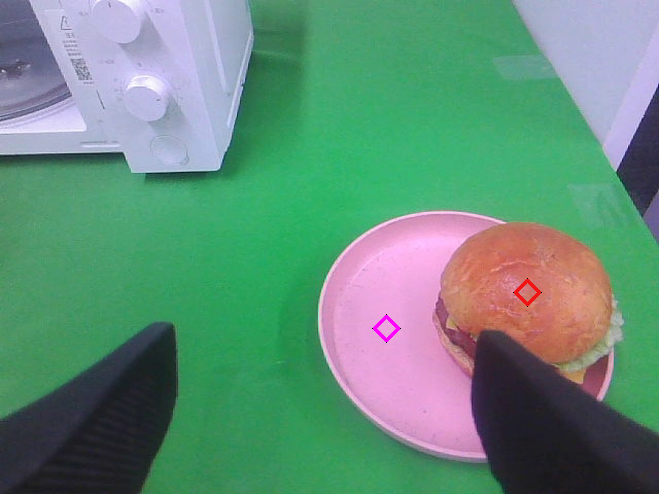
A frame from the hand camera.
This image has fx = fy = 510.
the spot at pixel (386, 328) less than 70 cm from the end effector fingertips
Yes.
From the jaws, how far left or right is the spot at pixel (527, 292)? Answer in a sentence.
It's 11.3 cm right.
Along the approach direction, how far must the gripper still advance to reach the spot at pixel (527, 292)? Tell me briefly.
Around 15.3 cm forward.
